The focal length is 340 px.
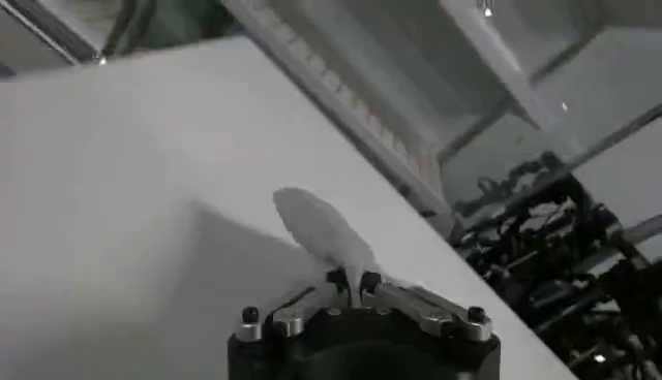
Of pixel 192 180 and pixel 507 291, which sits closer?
pixel 192 180

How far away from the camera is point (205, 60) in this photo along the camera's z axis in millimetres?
421

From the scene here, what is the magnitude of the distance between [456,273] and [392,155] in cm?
45.5

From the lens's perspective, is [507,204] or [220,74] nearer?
[220,74]

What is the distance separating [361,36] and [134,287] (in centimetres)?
116.6

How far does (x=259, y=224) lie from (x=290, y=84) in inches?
12.63

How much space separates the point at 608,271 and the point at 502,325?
103.8cm

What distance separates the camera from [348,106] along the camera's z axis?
932 mm

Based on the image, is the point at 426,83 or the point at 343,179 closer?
the point at 343,179

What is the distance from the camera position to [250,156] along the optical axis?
376 millimetres

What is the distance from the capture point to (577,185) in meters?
1.04

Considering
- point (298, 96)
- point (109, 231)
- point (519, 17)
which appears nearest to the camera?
point (109, 231)

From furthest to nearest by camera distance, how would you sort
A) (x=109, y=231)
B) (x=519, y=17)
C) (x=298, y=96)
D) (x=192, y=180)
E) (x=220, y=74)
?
(x=519, y=17)
(x=298, y=96)
(x=220, y=74)
(x=192, y=180)
(x=109, y=231)

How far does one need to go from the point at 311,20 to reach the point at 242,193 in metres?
1.02

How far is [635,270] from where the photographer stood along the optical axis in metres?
1.26

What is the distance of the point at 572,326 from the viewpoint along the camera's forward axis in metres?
1.37

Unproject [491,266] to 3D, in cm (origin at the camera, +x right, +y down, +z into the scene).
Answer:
(58.9, 26.7, 125.4)

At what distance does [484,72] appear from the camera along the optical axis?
119.1 centimetres

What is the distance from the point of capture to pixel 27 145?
0.21m

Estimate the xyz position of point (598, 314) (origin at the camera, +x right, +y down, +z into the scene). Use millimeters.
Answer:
(1072, 484, 1363)

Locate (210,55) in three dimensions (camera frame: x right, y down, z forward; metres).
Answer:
(-0.157, -0.180, 0.438)

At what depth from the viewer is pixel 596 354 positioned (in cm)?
139.7

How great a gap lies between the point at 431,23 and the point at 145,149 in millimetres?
1120
